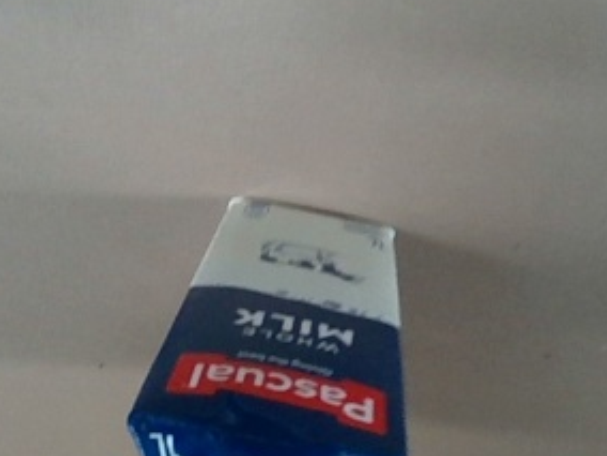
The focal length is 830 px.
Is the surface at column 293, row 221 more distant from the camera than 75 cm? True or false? false
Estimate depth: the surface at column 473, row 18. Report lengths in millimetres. 348 mm
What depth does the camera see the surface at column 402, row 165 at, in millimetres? 369 mm
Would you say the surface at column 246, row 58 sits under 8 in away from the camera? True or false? false
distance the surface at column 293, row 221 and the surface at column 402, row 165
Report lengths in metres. 0.05 m
